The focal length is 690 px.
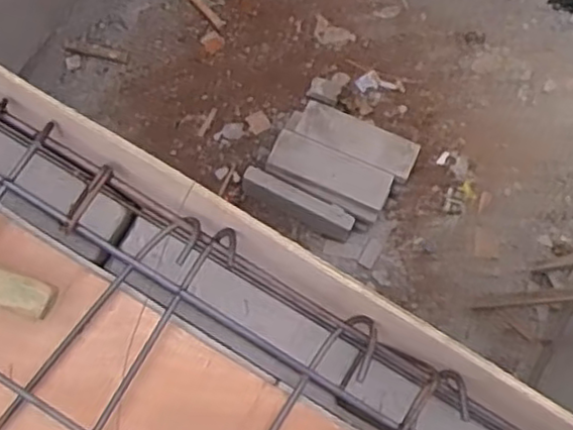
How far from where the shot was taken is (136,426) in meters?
0.60

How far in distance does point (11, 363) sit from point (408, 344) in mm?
355

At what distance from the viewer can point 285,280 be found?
62.0 cm

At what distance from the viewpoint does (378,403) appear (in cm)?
68.4

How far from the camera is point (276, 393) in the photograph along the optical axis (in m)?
0.61

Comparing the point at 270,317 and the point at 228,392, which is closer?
the point at 228,392

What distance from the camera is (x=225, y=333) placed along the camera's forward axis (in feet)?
2.09

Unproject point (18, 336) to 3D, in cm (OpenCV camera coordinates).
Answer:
(-24.7, 11.2, 61.3)

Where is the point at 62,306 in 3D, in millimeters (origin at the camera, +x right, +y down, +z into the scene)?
(-208, 84, 619)

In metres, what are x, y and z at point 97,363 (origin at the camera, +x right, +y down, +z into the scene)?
(-0.174, 0.137, 0.619)

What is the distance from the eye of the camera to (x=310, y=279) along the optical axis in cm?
61.6

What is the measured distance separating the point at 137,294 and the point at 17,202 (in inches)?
7.09

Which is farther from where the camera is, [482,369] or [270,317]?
[270,317]

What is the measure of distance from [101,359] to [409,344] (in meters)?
0.28

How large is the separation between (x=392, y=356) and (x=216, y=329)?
16.0cm

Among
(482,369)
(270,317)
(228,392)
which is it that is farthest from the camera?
(270,317)

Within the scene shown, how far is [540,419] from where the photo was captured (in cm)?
55.2

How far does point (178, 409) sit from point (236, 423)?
2.12 inches

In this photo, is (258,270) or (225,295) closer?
(258,270)

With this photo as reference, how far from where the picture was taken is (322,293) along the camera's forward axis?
0.62 metres

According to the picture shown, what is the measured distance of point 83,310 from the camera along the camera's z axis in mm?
627

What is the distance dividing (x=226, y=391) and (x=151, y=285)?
0.12 m

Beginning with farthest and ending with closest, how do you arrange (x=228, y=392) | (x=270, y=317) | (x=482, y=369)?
(x=270, y=317), (x=228, y=392), (x=482, y=369)
